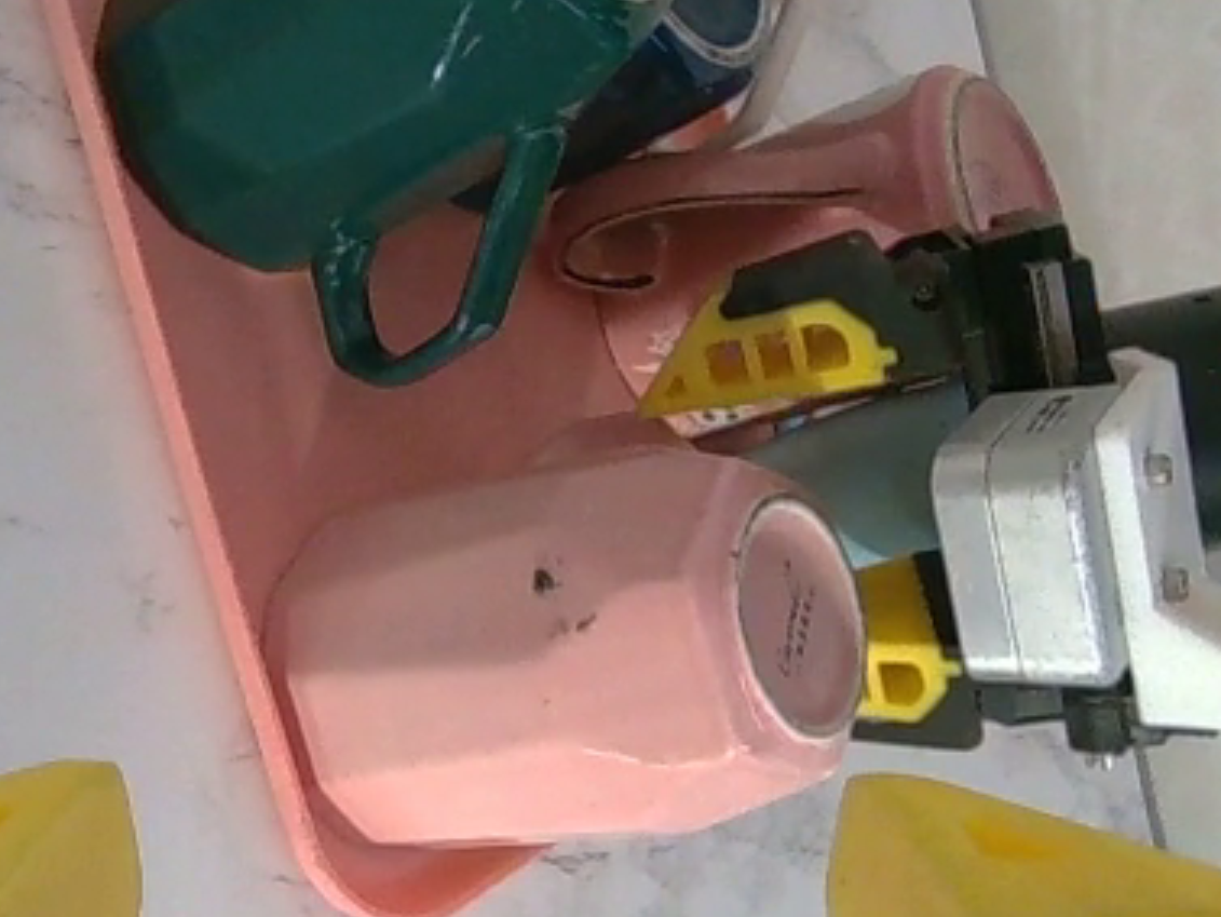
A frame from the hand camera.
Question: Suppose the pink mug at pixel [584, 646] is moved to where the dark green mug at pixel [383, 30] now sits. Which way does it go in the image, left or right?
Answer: left

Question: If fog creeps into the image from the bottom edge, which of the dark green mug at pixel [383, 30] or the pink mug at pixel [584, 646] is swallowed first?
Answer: the pink mug

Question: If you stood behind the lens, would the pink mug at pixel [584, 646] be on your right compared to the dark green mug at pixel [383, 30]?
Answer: yes

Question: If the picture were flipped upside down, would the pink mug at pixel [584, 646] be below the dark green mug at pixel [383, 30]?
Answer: no

